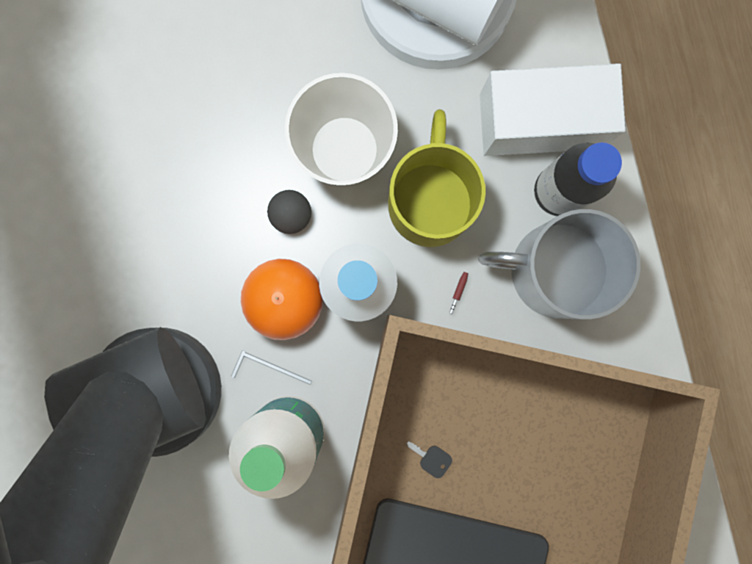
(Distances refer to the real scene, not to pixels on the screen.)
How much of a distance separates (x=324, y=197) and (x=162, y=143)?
15.6cm

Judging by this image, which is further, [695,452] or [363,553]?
[363,553]

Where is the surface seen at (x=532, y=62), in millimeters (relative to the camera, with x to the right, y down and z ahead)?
(144, -202, 790)

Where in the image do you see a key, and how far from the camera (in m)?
(433, 460), 0.769 m

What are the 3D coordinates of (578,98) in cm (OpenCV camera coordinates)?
(16.8, -15.2, 71.1)

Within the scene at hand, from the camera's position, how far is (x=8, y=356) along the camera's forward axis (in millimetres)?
778

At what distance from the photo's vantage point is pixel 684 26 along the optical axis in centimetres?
167.2

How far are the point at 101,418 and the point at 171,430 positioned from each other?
0.112 m

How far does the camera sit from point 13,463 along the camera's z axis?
2.539ft

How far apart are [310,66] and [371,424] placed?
339 mm

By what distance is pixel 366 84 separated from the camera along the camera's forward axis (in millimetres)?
699

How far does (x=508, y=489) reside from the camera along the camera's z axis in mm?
772

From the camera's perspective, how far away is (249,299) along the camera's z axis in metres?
0.723

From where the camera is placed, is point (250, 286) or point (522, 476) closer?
point (250, 286)

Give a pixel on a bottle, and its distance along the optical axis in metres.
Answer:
(578, 178), 0.663 metres

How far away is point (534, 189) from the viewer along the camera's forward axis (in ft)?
2.573

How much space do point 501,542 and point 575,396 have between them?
0.146 m

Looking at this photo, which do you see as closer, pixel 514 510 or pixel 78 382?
pixel 78 382

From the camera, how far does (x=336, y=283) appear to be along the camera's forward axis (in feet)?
2.176
